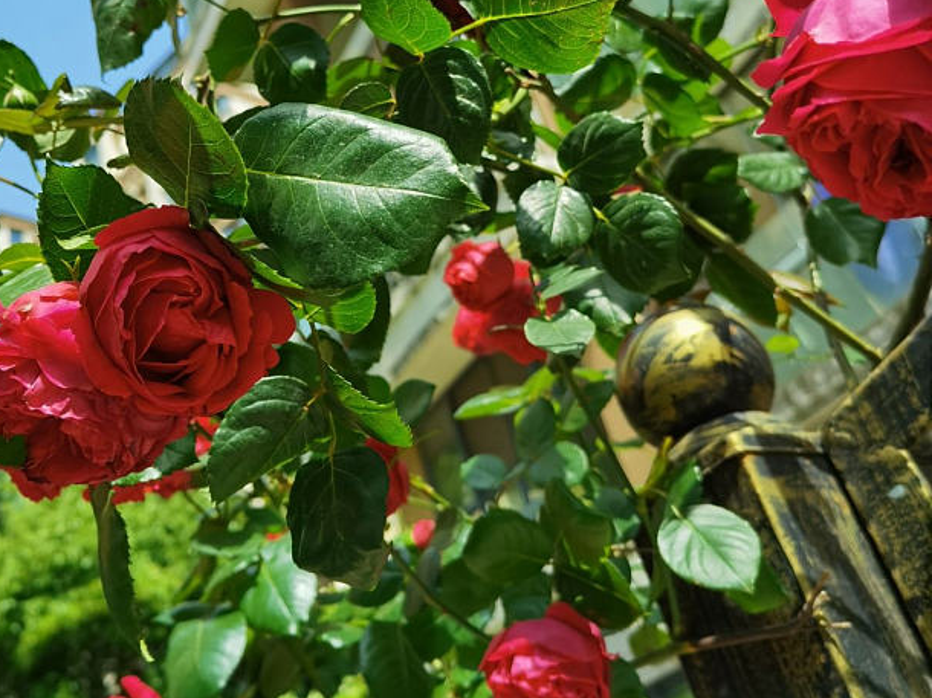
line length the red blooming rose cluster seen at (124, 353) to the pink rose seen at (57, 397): 43mm.
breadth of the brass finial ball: 87mm.
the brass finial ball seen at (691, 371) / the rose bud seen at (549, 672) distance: 181mm.
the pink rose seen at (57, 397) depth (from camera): 474mm.
